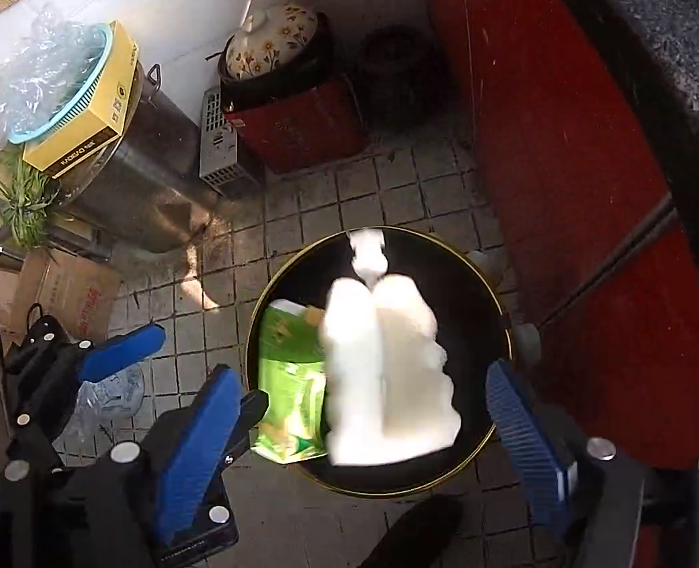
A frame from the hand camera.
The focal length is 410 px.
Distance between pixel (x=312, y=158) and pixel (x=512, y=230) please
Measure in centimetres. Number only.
54.3

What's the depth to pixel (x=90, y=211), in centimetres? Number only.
83.3

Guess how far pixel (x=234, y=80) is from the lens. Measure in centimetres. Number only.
75.9

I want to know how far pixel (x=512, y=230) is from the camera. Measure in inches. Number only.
24.8

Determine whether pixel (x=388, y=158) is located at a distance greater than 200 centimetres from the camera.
No.

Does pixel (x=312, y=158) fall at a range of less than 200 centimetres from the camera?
Yes.

